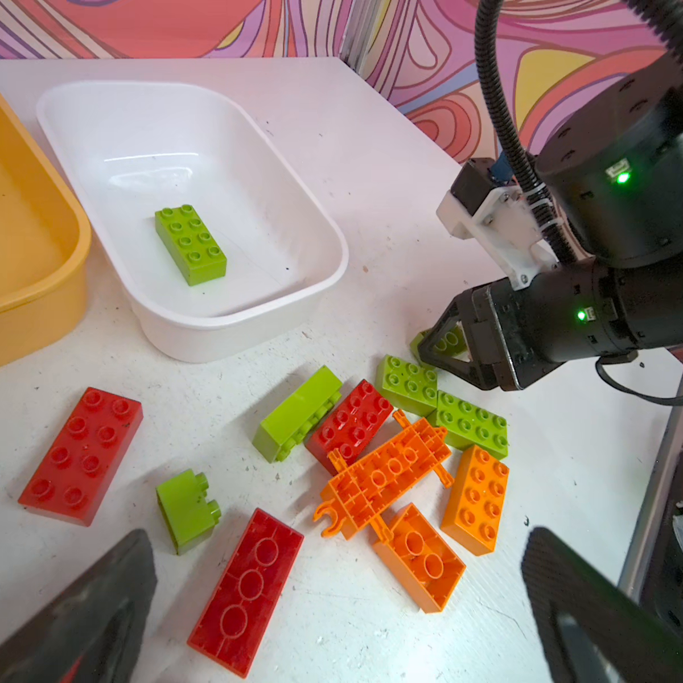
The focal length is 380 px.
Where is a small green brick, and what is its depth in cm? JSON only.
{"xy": [186, 513], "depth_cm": 19.8}
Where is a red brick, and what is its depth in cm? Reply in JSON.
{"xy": [246, 591], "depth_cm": 19.8}
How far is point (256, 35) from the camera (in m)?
0.59
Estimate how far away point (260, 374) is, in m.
0.29
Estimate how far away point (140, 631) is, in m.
0.10
